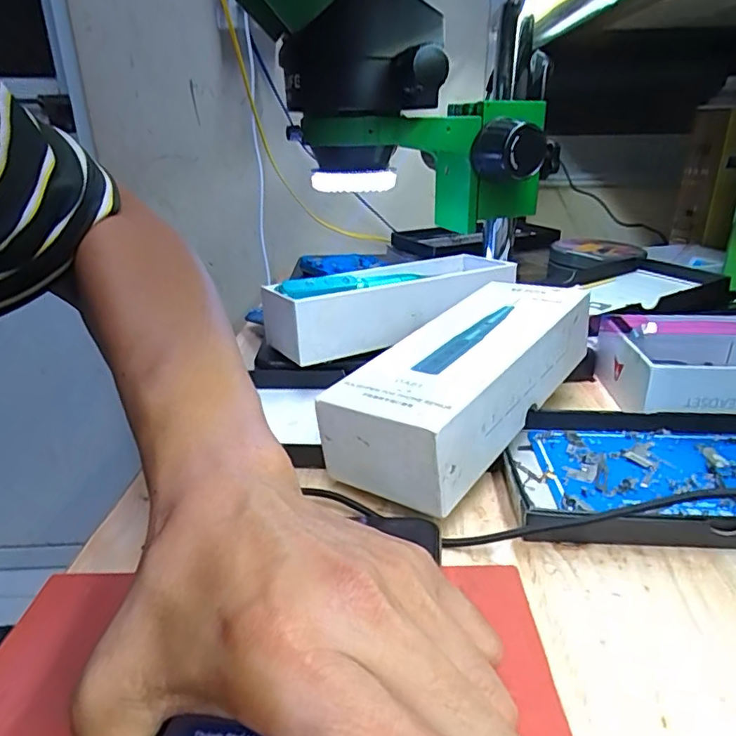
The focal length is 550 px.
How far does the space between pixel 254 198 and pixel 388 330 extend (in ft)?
1.710

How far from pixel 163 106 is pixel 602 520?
83.4 cm

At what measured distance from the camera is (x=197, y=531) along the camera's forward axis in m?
0.169

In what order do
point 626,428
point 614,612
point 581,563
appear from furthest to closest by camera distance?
point 626,428 → point 581,563 → point 614,612

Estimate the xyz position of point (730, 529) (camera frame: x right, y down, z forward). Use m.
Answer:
(0.160, 0.071, 0.246)

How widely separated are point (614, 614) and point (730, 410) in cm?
18.2

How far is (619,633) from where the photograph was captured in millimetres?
210

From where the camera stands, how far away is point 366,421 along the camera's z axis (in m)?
0.257

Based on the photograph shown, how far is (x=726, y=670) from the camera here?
0.640 feet

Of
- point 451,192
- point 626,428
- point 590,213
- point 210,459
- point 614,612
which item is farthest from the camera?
point 590,213

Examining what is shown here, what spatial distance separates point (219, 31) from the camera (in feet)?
2.501

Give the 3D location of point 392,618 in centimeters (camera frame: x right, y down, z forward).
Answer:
(0.6, 6.2, 13.8)

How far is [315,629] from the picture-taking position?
0.417 feet

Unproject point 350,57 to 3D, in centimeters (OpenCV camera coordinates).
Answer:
(-1.3, -22.8, 40.7)

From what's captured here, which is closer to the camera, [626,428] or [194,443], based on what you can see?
[194,443]

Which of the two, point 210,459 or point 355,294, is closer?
point 210,459

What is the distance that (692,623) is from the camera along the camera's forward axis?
0.702 ft

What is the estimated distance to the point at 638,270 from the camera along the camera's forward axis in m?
0.548

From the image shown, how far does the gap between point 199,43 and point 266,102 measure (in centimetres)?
11.4

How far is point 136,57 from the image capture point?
2.603ft

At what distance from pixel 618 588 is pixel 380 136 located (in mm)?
363

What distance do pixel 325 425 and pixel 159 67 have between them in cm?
74.6

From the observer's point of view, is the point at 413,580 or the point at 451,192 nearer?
the point at 413,580
